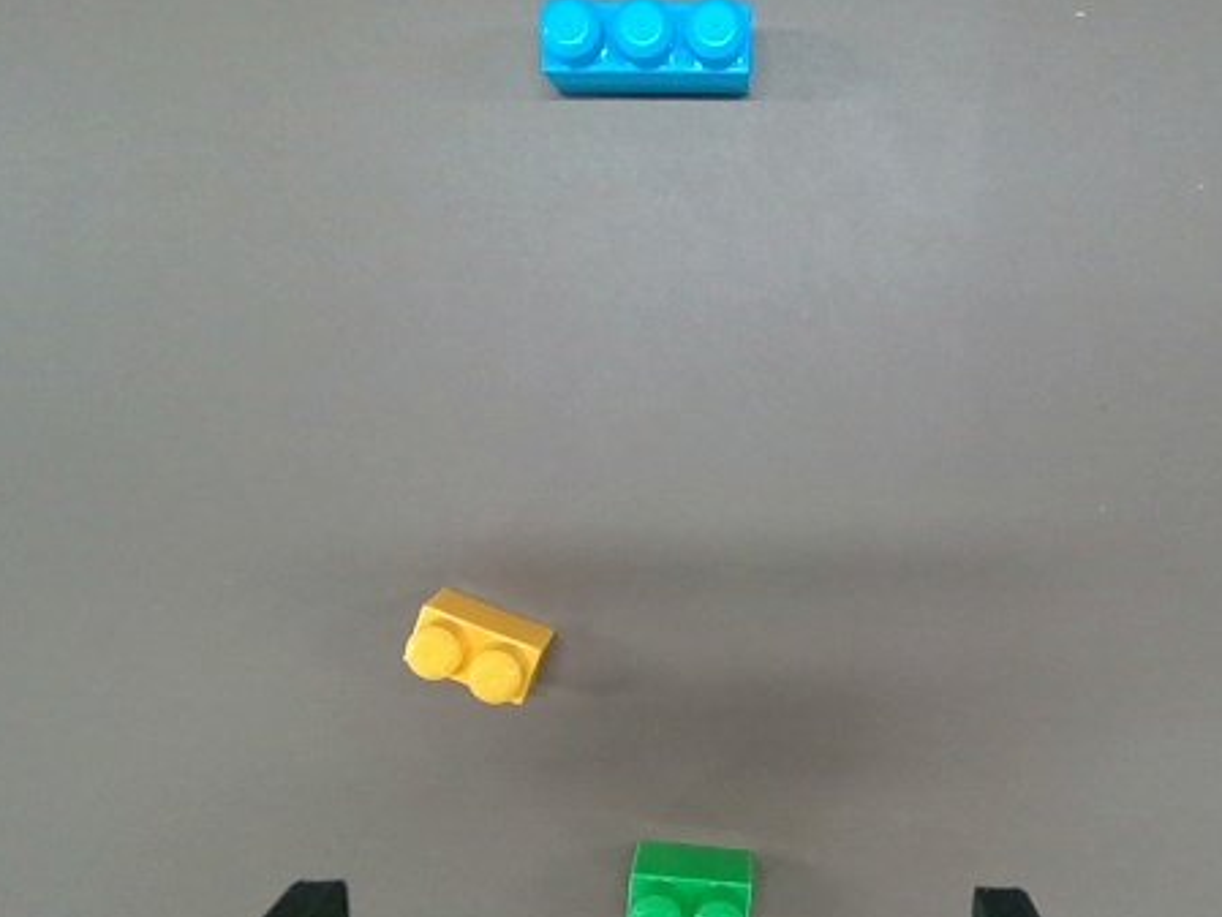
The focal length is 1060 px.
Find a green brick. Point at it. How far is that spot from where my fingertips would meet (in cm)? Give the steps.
Where the fingertips would meet: at (666, 911), depth ≈ 16.4 cm
Green brick: at (689, 893), depth ≈ 53.4 cm
Ahead = object depth − fingertip depth = 53.4 − 16.4 = 37.0 cm
Right of the fingertips ≈ -1.1 cm
Down from the fingertips ≈ 13.1 cm
Total distance = √(ahead² + right² + down²) = √(37.0² + (-1.1)² + 13.1²) = 39.3 cm
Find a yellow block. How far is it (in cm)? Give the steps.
Location: (483, 643)
Edge pixels: (416, 624), (537, 672)
Size in the image = √((537 − 416)² + (672 − 624)²) = 130 px
True size ≈ 6.2 cm
Distance from the camera = focal length × true size ÷ size in the image = 1060 × 6.2 ÷ 130 = 50.6 cm
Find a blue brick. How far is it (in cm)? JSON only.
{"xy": [643, 42], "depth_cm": 45.9}
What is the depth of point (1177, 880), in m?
0.578
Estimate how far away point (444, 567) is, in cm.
54.6
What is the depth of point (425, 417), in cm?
53.3
